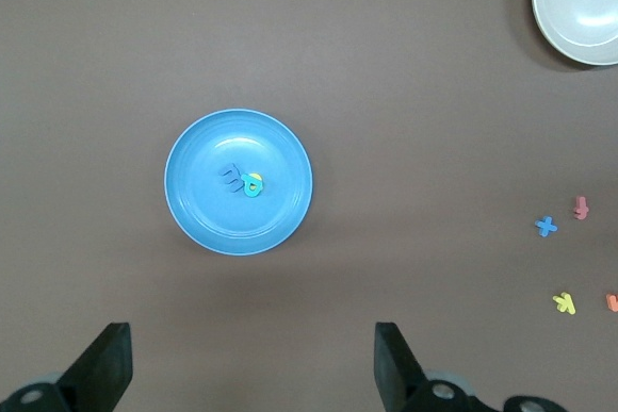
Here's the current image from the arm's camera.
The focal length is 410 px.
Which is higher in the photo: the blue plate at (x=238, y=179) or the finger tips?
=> The blue plate at (x=238, y=179) is higher in the photo.
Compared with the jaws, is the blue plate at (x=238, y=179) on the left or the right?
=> Left, that's it.
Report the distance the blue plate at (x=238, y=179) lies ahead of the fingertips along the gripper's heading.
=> Still 406 millimetres.
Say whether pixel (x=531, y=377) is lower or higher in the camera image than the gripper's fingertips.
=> In the camera image, pixel (x=531, y=377) appears lower than the gripper's fingertips.
